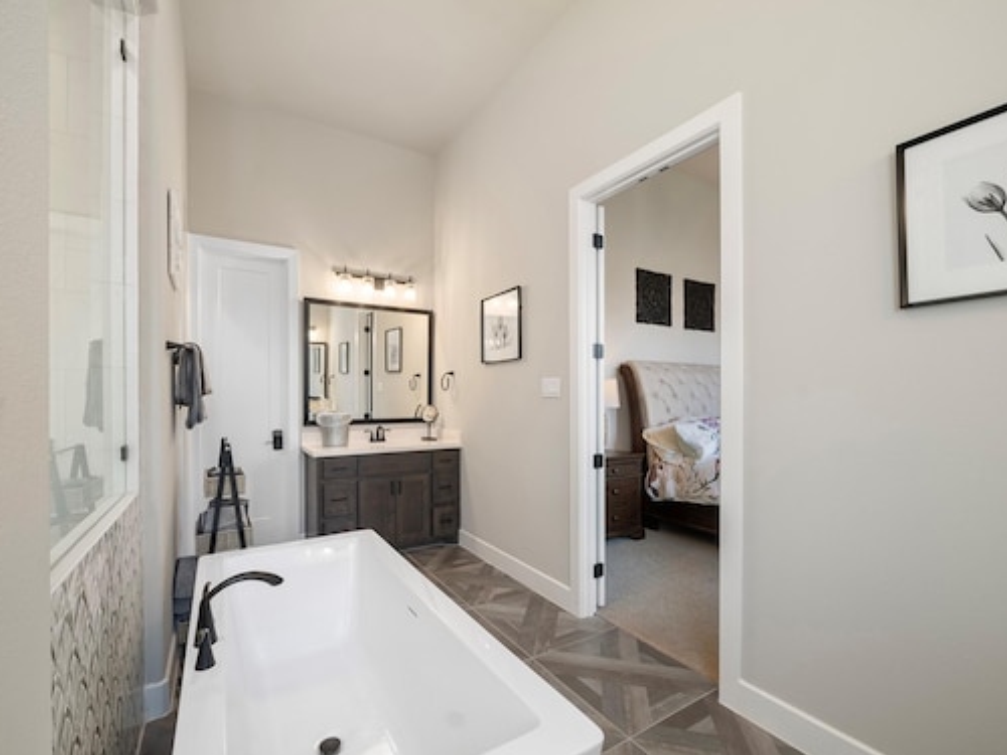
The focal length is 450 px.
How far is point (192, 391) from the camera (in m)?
2.01
